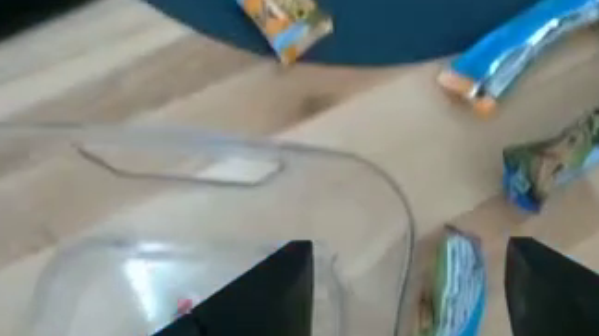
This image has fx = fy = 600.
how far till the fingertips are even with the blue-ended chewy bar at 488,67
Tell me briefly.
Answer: Roughly 25.0 centimetres.
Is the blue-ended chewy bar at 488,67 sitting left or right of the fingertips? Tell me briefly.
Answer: Right, as far as I can tell.
